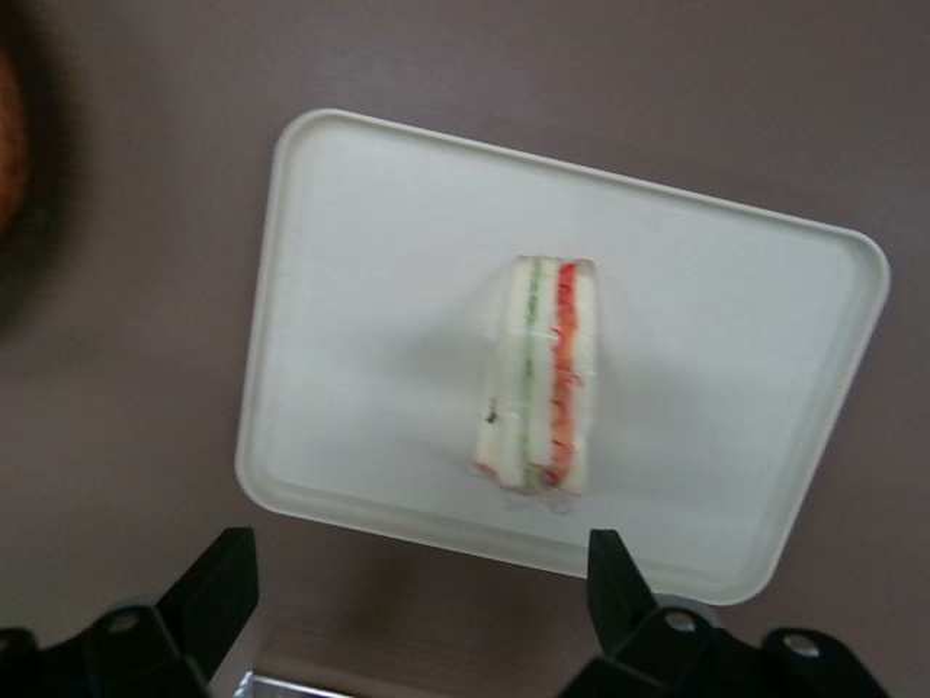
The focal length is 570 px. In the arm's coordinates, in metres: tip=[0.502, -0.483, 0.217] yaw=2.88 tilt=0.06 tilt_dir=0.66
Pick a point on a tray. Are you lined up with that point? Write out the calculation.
Tray: at (365, 291)
Where the gripper would land: (460, 367)
Gap right in the picture: about -0.060 m
Gap up in the picture: about 0.050 m
Picture right, in the arm's axes = (cos(yaw), sin(yaw)) = (cos(2.88), sin(2.88)) = (-0.966, 0.259)
Picture up, in the arm's axes = (-sin(yaw), cos(yaw)) = (-0.259, -0.966)
Move = gap right * picture right + gap up * picture up = -0.060 * (-0.966, 0.259) + 0.050 * (-0.259, -0.966) = (0.045, -0.064) m
Goal = tip + move = (0.502, -0.483) + (0.045, -0.064) = (0.547, -0.547) m
Distance to move = sqrt(0.045^2 + (-0.064)^2) = 0.078 m
Lined up (within 0.02 m)? 0.078 >= 0.02, so no
